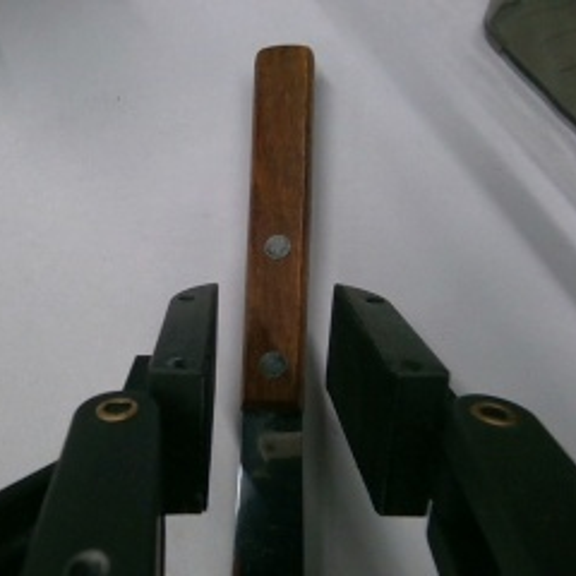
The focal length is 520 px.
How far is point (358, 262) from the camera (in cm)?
12.7
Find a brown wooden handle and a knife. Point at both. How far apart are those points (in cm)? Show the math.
Brown wooden handle: at (284, 63), depth ≈ 12.9 cm
Knife: at (270, 519), depth ≈ 8.6 cm
Difference in the image plane ≈ 9.4 cm
Depth difference = 12.9 - 8.6 = 4.3 cm
Total distance = √(difference in the image plane² + depth difference²) = √(9.4² + 4.3²) = 10.3 cm
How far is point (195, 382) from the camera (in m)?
0.071
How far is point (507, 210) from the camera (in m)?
0.127
